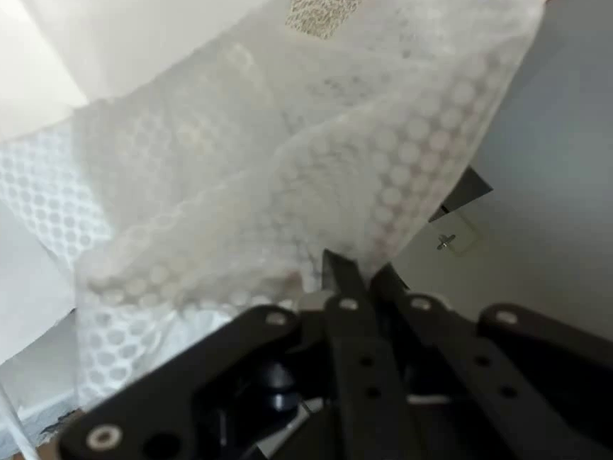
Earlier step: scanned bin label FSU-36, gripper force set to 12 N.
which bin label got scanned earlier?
FSU-36
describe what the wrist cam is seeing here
A black gripper is close up against a thin, see-through white sheet with a pattern of round dots, with pale surfaces behind it.
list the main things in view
black gripper, dotted translucent white sheet, pale surfaces, small dark patch
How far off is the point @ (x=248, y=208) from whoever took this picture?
16.8 cm
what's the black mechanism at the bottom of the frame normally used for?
It's used to grasp and hold objects.
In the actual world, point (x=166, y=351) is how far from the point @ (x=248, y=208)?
5.4 cm
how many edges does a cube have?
12 edges
